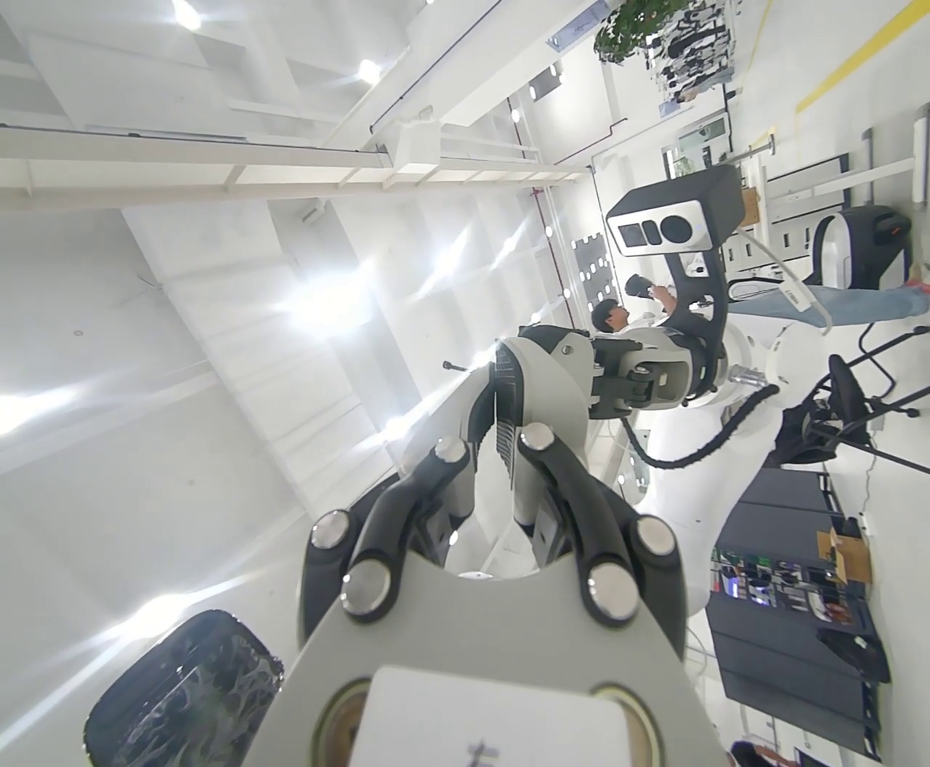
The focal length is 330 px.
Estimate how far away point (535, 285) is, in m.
6.823
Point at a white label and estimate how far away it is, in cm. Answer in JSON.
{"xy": [421, 717], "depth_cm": 4.5}
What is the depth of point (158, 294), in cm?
359.6
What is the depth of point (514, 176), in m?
6.273
